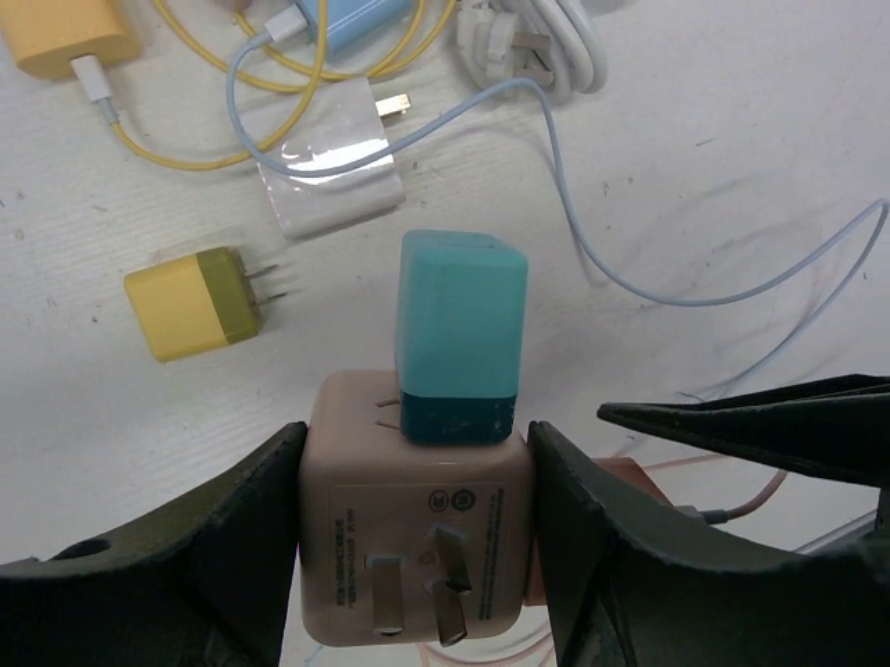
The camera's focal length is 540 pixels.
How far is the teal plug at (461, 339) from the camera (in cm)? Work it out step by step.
Physical span ≈ 2.7 cm
Edge pixels: (396, 335), (521, 344)
Span in the image = √((521 − 396)² + (344 − 335)²) = 125 px
Depth = focal length × physical span ÷ span in the image = 540 × 2.7 ÷ 125 = 11.7 cm
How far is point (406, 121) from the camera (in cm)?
25.7
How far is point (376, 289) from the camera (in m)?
0.27
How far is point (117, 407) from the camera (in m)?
0.25
